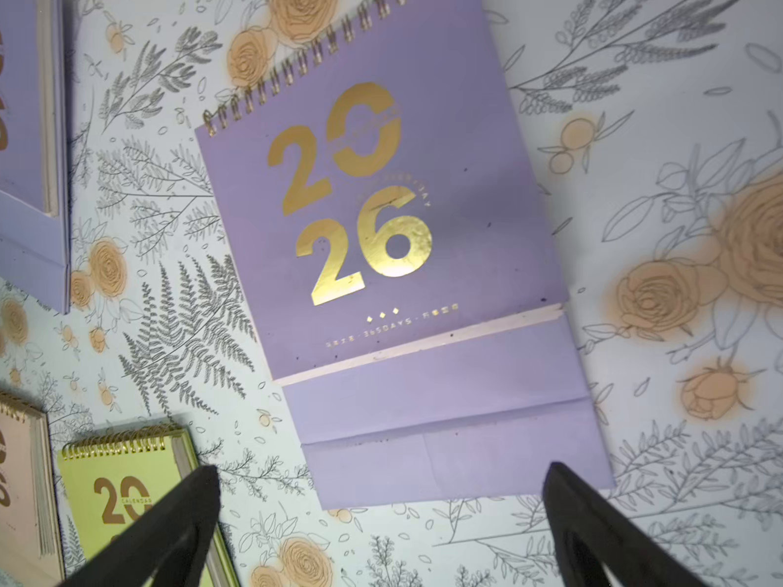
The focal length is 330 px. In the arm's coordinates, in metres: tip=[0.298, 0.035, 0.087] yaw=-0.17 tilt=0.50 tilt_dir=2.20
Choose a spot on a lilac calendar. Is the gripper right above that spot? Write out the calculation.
Lilac calendar: pixel (385, 252)
Going straight down, the gripper lands at: (433, 384)
Error right in the image ≈ -0.025 m
Error up in the image ≈ 0.061 m
Image right, in the arm's axes = (cos(yaw), sin(yaw)) = (cos(-0.17), sin(-0.17)) = (0.986, -0.169)
Image up, in the arm's axes = (-sin(yaw), cos(yaw)) = (0.169, 0.986)
Move = error right · image right + error up · image up = -0.025 · (0.986, -0.169) + 0.061 · (0.169, 0.986) = (-0.014, 0.064) m
Target = tip + move = (0.298, 0.035) + (-0.014, 0.064) = (0.284, 0.099) m
Distance to move = √((-0.014)² + 0.064²) = 0.066 m
Lined up (within 0.02 m)? 0.066 ≥ 0.02, so no
